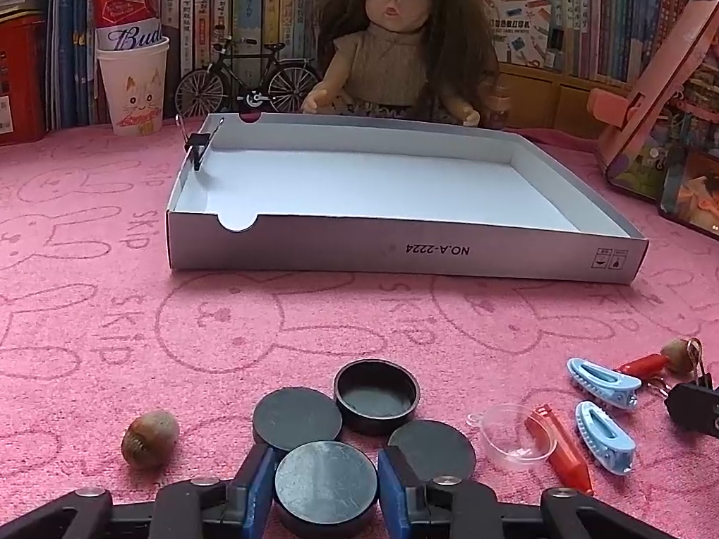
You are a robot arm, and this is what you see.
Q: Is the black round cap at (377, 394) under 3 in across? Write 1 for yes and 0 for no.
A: 1
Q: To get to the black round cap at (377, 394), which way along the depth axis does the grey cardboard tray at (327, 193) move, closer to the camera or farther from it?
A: Closer.
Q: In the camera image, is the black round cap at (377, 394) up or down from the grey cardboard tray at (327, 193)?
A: Down.
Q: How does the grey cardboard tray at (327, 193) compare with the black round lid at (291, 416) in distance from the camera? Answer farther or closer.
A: Farther.
